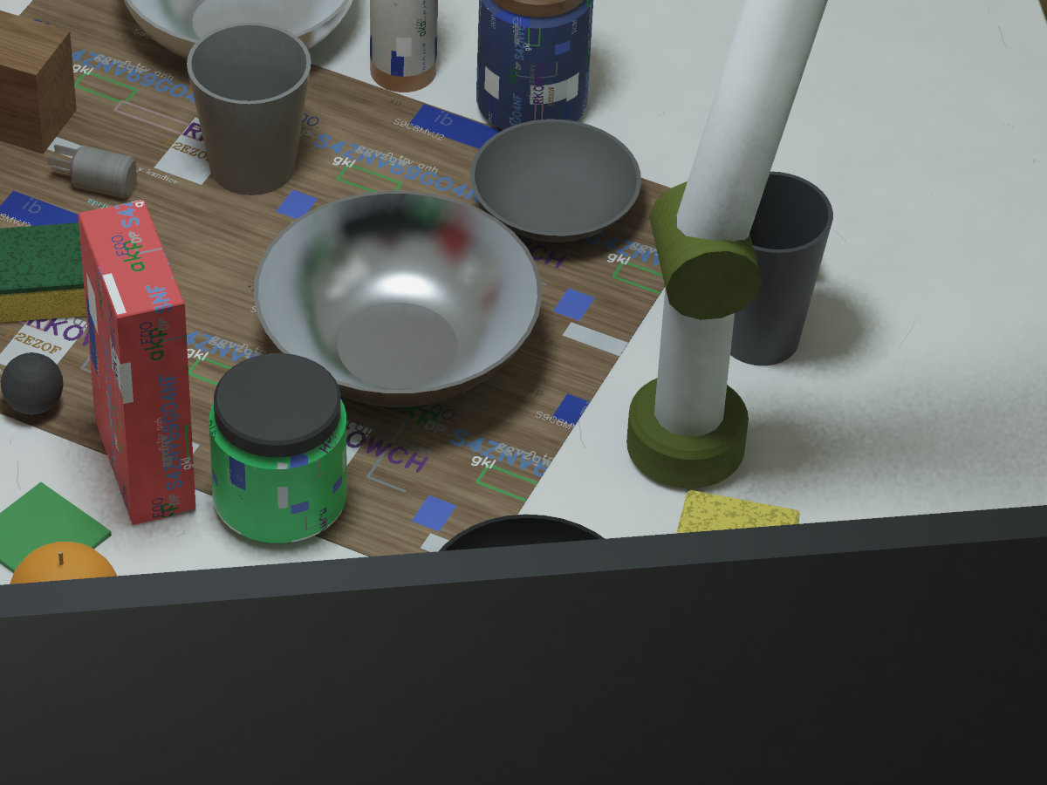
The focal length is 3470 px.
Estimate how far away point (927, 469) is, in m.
2.228
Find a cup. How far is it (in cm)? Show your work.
Location: (783, 269)
Opposite edges: (753, 365), (804, 179)
Size in pixels = √((804 − 753)² + (365 − 179)²) = 193 px
Real size ≈ 12.9 cm
Depth = focal length × real size ÷ size in pixels = 3470 × 12.9 ÷ 193 = 231.9 cm
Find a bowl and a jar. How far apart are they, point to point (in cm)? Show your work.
Bowl: at (399, 295), depth ≈ 231.3 cm
Jar: at (278, 448), depth ≈ 210.0 cm
Gap across the image ≈ 11.8 cm
Depth gap = 231.3 − 210.0 = 21.3 cm
Distance = √(gap across the image² + depth gap²) = √(11.8² + 21.3²) = 24.4 cm
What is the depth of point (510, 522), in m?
2.148
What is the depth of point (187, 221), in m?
2.363
